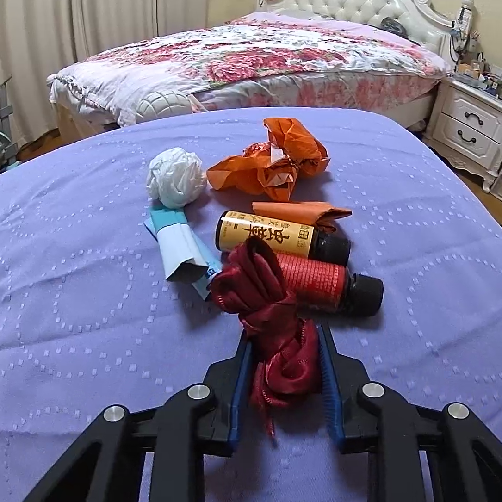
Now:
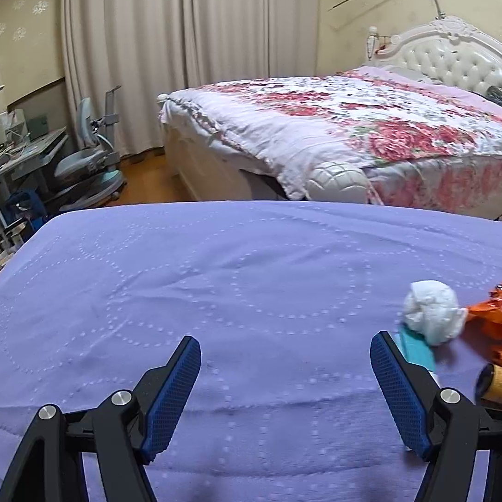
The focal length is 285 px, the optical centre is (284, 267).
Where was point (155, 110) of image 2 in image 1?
[46, 92]
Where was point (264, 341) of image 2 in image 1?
[42, 240]
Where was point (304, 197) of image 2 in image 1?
hidden
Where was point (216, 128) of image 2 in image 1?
[82, 93]
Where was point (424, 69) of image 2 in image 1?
[316, 8]
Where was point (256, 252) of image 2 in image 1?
[60, 178]
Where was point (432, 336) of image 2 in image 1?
[164, 196]
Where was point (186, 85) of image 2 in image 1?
[74, 62]
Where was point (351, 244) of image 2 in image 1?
[136, 150]
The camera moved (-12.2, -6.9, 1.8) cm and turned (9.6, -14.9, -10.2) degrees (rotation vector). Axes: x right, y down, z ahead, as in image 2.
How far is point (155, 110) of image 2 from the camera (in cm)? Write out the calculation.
Match in image 1: (46, 92)
Lens distortion: too large to triangulate
Depth: about 205.0 cm
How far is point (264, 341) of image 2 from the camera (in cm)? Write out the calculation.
Match in image 1: (42, 240)
Lens distortion: too large to triangulate
Depth: about 18.6 cm
